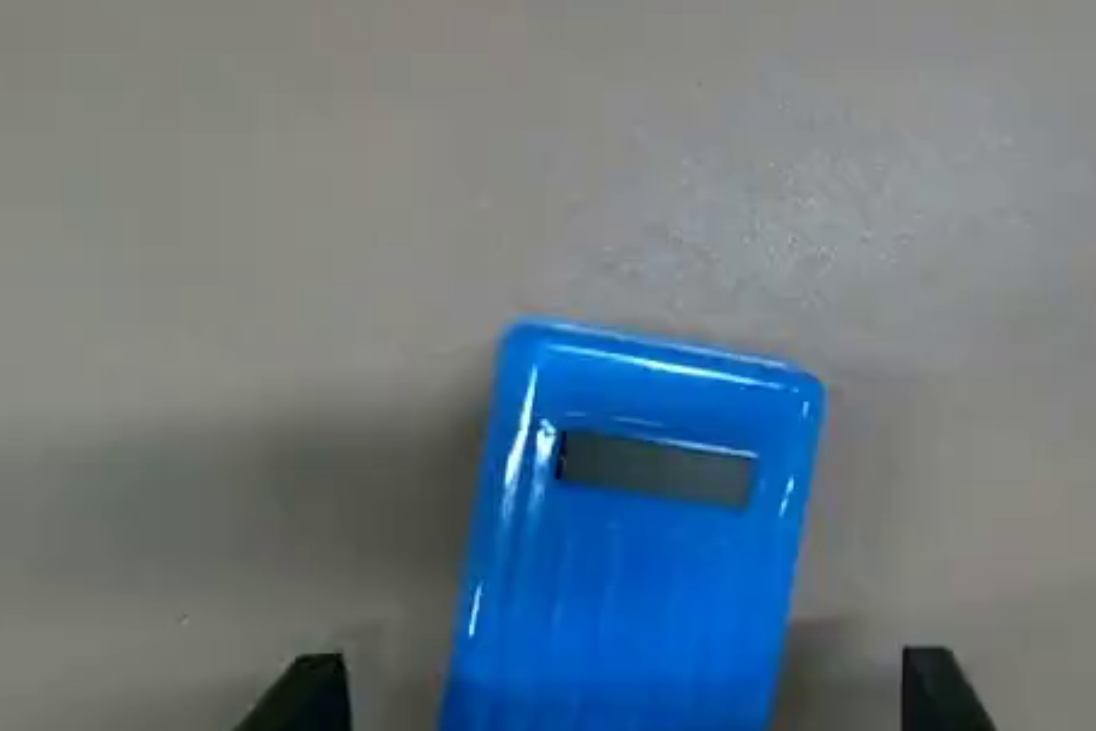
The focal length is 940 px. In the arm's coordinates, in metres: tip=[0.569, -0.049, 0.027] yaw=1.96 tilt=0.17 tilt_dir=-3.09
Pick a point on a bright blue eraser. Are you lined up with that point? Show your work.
Bright blue eraser: pixel (637, 591)
Going straight down, the gripper lands at: (634, 656)
Offset right in the image ≈ 0.001 m
Offset up in the image ≈ 0.015 m
Image right, in the arm's axes = (cos(yaw), sin(yaw)) = (cos(1.96), sin(1.96)) = (-0.379, 0.925)
Image up, in the arm's axes = (-sin(yaw), cos(yaw)) = (-0.925, -0.379)
Move = offset right × image right + offset up × image up = 0.001 × (-0.379, 0.925) + 0.015 × (-0.925, -0.379) = (-0.014, -0.005) m
Target = tip + move = (0.569, -0.049) + (-0.014, -0.005) = (0.555, -0.054) m
Length of the move = √((-0.014)² + (-0.005)²) = 0.015 m
Lined up (within 0.02 m)? 0.015 < 0.02, so yes
